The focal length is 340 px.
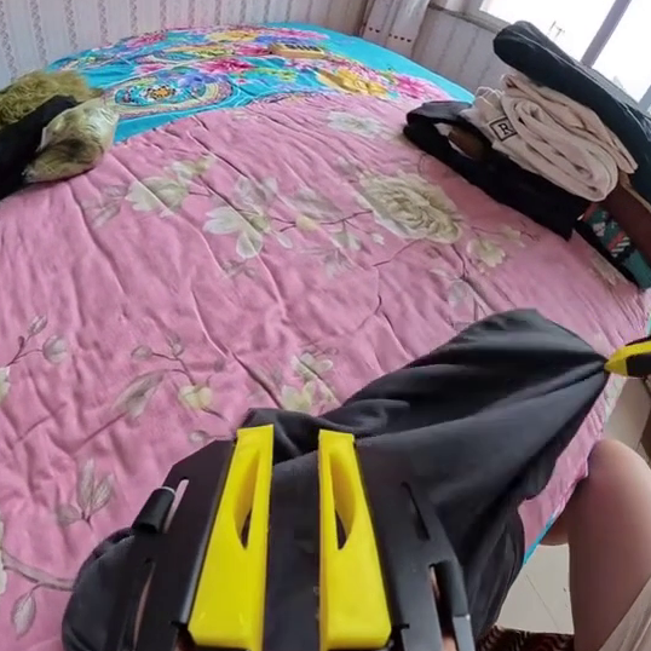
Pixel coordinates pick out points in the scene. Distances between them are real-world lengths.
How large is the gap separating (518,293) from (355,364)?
28.8cm

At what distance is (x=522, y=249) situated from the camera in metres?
0.509

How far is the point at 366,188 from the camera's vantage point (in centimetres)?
50.3

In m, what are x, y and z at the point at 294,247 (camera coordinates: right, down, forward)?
(-0.034, -0.090, 0.393)

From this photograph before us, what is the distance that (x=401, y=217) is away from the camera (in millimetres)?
481

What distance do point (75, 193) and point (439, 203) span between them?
0.526 meters

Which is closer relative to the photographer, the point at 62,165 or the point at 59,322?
the point at 59,322

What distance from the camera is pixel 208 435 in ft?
0.782

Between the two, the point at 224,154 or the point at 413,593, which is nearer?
the point at 413,593

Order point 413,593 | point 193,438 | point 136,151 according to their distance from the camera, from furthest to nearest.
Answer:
point 136,151
point 193,438
point 413,593

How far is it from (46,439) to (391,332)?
13.32 inches

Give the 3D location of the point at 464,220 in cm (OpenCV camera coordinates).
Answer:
(21.1, -17.0, 50.9)

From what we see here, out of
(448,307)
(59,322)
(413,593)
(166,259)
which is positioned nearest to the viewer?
(413,593)

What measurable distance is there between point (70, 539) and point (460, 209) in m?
0.635

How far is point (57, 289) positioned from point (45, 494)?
0.690 feet

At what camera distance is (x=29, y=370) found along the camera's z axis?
0.239 m

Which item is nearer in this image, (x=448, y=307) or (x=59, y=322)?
(x=59, y=322)

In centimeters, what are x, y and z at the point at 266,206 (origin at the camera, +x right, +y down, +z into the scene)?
(-7.0, -15.3, 42.6)

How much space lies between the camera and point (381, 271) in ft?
1.329

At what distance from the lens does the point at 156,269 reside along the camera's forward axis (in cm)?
32.8

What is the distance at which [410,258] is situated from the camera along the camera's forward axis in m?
0.433

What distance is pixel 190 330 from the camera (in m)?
0.296

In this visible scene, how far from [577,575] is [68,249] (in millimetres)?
766
